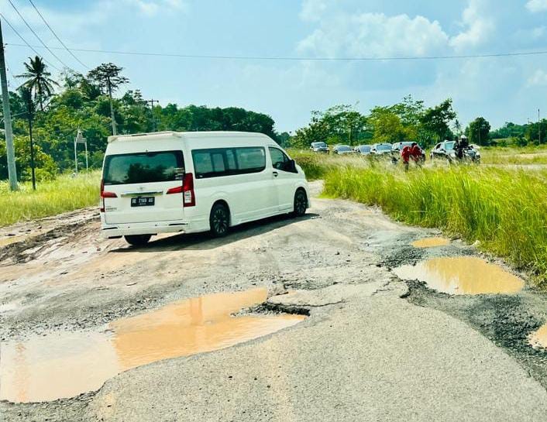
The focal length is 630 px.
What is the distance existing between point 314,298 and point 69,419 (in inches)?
133

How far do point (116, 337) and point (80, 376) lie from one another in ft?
3.46

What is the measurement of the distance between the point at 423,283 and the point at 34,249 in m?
9.34

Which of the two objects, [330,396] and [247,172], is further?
[247,172]

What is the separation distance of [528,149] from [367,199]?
42.2 meters

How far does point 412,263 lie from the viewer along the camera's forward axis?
8875 mm

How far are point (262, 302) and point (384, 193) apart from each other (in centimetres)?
922

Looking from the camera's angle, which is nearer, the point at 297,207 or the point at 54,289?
the point at 54,289

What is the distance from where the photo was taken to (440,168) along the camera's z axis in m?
14.9

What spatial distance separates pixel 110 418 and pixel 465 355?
8.90 ft

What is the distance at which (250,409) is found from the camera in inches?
163

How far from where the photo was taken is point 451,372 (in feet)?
15.2

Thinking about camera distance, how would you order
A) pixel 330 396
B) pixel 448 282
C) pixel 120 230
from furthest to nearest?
pixel 120 230 → pixel 448 282 → pixel 330 396

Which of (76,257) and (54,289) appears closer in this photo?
(54,289)

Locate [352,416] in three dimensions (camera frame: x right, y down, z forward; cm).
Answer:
(49, 130, 397)

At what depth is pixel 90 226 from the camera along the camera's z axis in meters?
17.1

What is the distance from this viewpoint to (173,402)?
434 centimetres

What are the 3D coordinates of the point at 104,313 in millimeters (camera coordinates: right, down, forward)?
(-1930, 1166, 7191)

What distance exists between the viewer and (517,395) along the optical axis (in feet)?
13.8

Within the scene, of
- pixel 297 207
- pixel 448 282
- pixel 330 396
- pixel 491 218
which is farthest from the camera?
pixel 297 207

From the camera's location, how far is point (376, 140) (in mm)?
76938

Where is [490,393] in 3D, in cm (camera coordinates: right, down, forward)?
(146, 123, 424)

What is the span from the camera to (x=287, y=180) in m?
14.9
